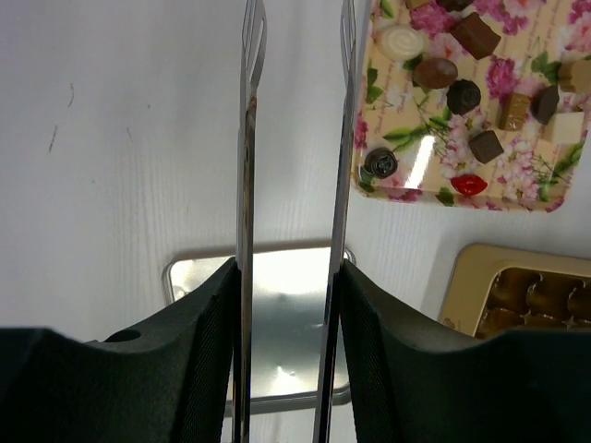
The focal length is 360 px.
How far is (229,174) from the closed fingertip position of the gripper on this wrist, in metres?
0.197

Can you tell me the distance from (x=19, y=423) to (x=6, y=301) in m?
0.409

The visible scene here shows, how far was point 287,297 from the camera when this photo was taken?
0.364m

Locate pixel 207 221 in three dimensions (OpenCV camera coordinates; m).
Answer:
(-0.083, -0.002, 0.337)

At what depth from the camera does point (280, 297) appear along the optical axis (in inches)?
14.31

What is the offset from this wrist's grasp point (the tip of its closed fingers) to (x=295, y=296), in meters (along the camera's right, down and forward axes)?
(0.003, 0.055, 0.215)

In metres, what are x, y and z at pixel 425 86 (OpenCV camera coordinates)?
(0.108, -0.115, 0.302)

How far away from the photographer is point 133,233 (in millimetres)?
336

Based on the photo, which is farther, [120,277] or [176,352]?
[120,277]

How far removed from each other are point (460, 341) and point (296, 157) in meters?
0.273

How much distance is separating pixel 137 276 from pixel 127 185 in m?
0.089

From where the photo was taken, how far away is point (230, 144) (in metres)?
0.320

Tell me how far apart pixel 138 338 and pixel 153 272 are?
29.8 centimetres

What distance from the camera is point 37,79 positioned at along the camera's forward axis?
29.5cm

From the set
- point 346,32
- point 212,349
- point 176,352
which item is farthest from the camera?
point 346,32

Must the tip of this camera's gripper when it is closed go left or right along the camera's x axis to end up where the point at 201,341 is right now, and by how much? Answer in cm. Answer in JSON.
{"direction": "left", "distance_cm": 1.7}

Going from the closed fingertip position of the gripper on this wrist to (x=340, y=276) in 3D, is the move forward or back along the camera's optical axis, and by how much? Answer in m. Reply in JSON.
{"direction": "back", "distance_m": 0.020}

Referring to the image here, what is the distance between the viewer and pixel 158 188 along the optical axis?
326 mm

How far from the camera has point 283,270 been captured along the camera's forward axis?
0.356 meters

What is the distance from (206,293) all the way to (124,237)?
0.882 ft

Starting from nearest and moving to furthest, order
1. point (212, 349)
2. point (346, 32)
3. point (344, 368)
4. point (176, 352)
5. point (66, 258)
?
point (176, 352)
point (212, 349)
point (346, 32)
point (66, 258)
point (344, 368)

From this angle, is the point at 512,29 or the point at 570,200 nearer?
the point at 512,29

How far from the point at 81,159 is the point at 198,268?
140 mm

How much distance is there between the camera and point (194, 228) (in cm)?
33.8

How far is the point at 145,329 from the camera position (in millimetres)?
78

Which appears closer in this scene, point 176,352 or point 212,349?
point 176,352

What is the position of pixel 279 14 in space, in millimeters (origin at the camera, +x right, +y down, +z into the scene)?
(-14, -171, 294)
